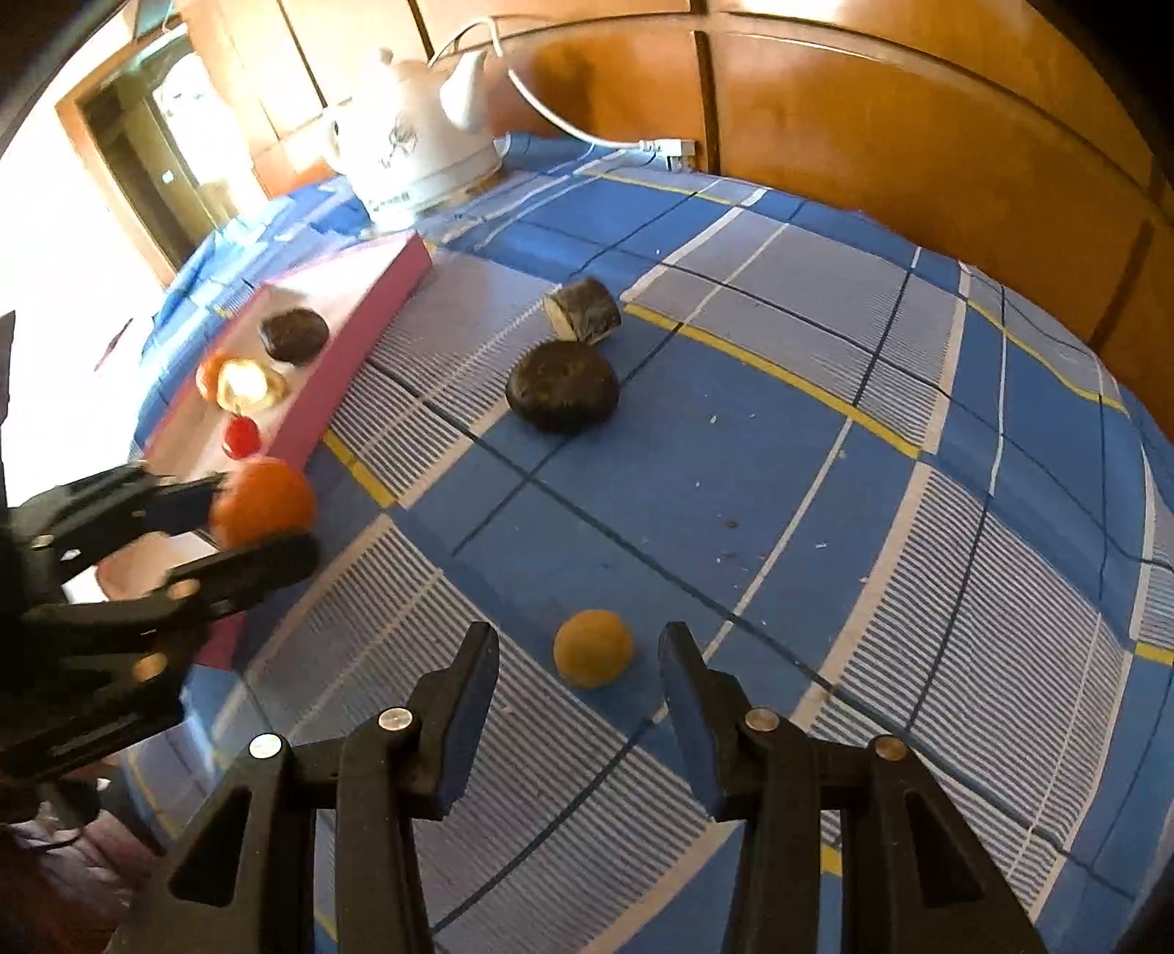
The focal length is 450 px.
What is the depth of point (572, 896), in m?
0.103
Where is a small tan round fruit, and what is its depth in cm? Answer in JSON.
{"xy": [593, 643], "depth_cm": 12.7}
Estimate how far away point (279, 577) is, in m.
0.118
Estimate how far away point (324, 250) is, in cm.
37.4
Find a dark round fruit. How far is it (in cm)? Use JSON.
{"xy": [564, 389], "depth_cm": 17.4}
